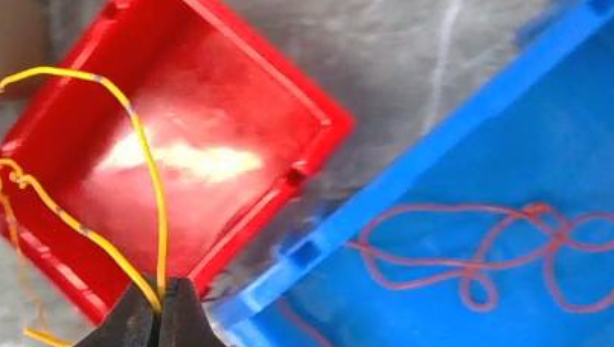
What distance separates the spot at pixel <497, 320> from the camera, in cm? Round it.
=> 36 cm
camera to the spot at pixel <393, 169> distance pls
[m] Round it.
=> 0.25 m
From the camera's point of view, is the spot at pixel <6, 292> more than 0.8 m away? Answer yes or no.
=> no
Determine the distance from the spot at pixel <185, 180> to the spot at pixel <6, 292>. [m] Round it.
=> 0.14 m
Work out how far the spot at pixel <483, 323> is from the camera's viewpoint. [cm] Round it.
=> 36 cm
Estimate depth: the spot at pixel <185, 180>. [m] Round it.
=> 0.37 m
